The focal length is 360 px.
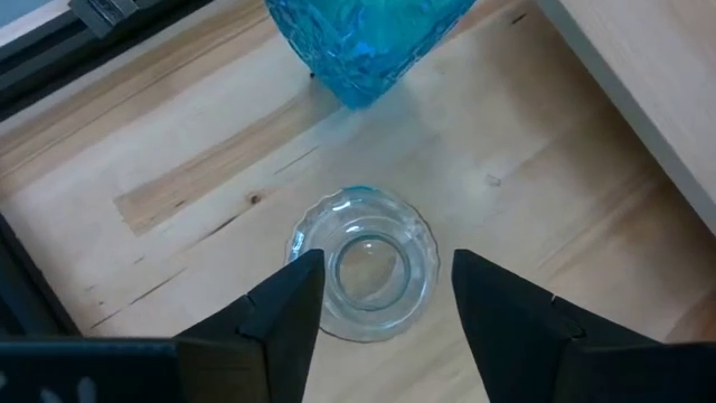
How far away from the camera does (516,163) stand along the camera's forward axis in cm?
22.3

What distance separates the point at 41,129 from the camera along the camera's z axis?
0.20 m

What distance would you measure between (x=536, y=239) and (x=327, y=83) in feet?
0.51

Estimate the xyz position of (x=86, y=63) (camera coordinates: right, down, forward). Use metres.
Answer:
(-0.152, -0.079, 0.200)

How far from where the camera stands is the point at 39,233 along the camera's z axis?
0.645ft

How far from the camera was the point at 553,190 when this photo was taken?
22.4 centimetres

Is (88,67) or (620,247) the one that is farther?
(620,247)

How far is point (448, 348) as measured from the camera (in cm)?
21.3

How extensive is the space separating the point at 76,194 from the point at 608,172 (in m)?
0.32

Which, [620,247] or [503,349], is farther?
[620,247]

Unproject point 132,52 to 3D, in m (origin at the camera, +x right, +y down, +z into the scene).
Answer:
(-0.131, -0.088, 0.206)

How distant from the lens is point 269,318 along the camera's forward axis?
64 millimetres

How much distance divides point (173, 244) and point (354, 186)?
0.351ft

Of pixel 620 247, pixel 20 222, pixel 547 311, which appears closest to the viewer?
pixel 547 311

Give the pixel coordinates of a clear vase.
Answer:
[364, 263]

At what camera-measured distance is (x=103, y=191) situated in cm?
20.1

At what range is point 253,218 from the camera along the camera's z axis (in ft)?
0.68

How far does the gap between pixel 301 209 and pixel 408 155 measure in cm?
7.2
